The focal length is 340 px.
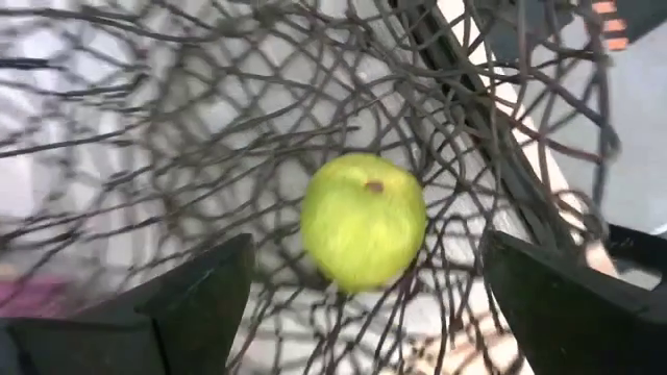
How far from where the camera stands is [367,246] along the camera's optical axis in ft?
0.602

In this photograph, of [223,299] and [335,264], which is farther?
[335,264]

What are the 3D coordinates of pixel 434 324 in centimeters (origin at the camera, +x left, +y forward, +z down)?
(-7.7, 25.7, 10.4)

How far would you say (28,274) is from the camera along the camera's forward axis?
0.867ft

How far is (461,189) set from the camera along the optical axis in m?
0.255

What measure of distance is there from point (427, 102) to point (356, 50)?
0.066m

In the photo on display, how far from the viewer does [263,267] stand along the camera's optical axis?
0.258 meters

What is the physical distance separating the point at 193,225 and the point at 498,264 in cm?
22.8

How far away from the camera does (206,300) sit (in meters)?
0.075

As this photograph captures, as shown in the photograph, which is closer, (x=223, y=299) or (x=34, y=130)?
(x=223, y=299)

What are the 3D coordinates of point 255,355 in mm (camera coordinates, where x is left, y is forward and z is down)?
(62, 265, 132)

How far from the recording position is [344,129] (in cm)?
25.6

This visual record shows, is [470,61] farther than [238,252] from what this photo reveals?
Yes

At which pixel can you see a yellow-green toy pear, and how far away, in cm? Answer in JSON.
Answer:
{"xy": [363, 221], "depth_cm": 18.3}

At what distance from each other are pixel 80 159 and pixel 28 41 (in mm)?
99

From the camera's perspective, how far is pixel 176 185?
10.17 inches

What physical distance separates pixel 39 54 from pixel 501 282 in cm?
34.7

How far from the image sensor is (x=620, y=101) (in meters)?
1.025
